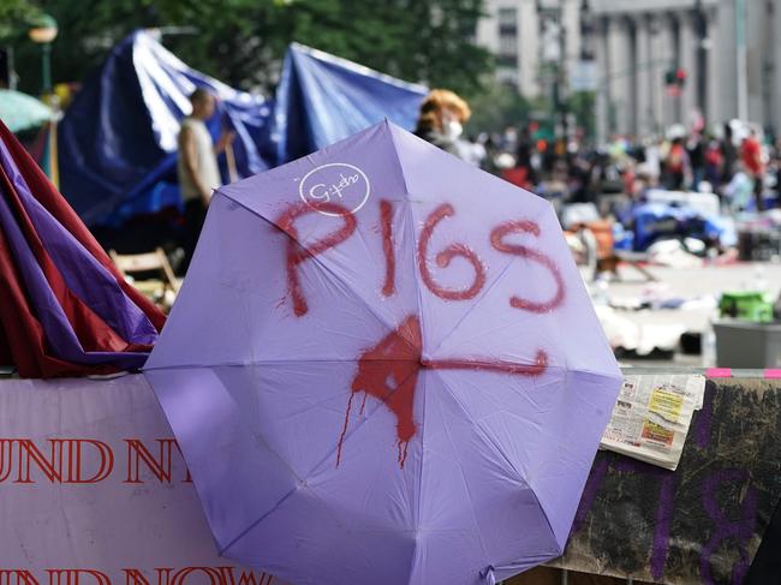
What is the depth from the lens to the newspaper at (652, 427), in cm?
489.1
